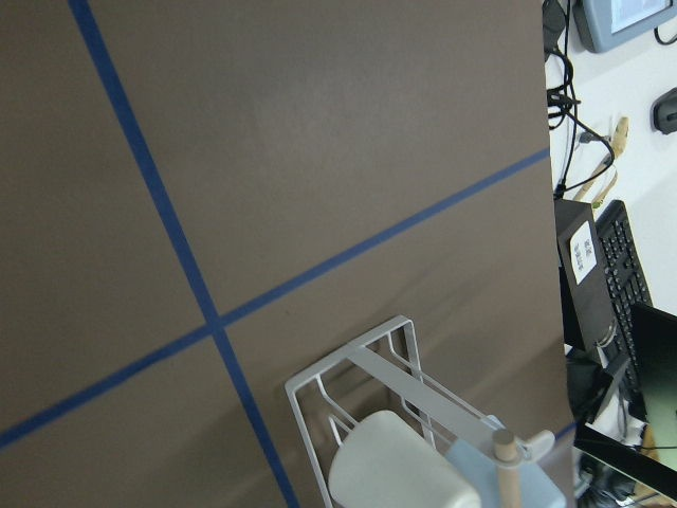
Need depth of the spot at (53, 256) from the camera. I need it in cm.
29.3 cm
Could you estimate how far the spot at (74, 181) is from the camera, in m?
0.289 m
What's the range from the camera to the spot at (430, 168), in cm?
44.3 cm
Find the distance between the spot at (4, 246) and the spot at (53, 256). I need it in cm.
2.5 cm
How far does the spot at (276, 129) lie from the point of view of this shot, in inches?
13.9 in
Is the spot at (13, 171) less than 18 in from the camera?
Yes
